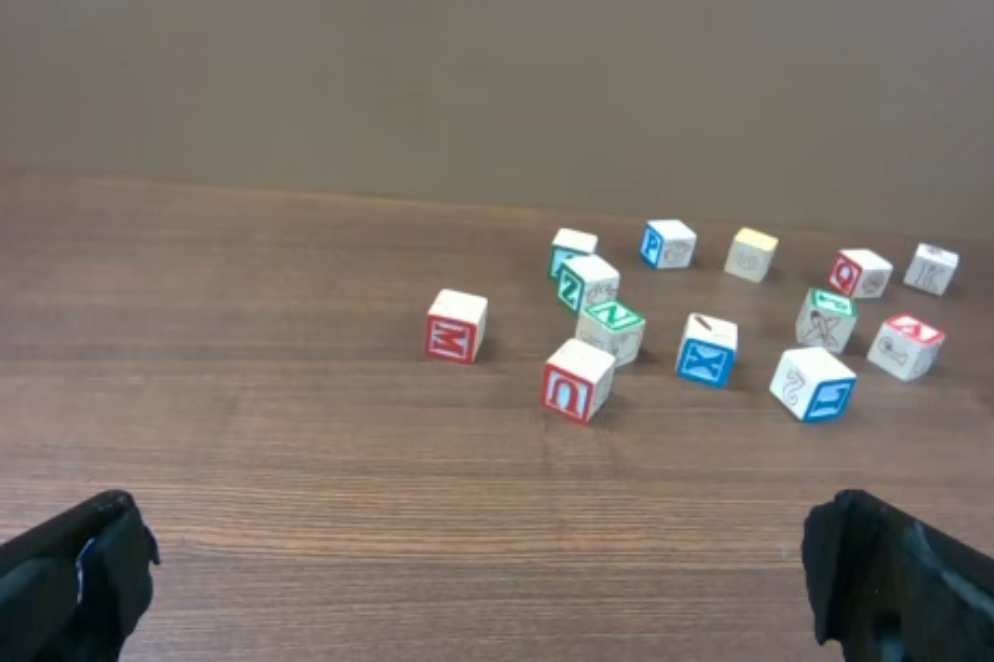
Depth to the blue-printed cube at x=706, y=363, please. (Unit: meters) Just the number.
0.422
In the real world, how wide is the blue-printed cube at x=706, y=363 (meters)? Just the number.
0.031
